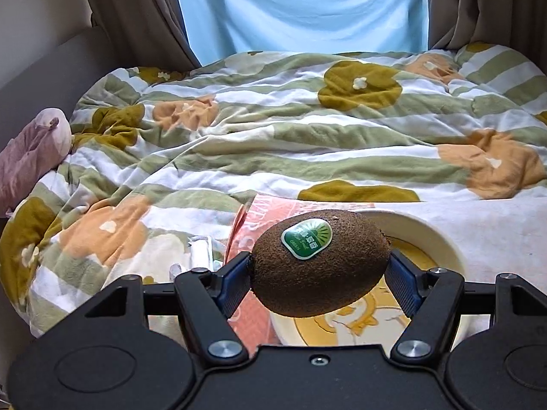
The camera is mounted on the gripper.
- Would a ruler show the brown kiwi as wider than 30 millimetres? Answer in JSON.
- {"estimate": true}
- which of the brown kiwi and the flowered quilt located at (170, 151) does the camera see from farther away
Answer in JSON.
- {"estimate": "flowered quilt"}
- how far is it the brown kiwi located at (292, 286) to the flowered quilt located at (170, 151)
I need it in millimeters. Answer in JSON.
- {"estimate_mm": 883}
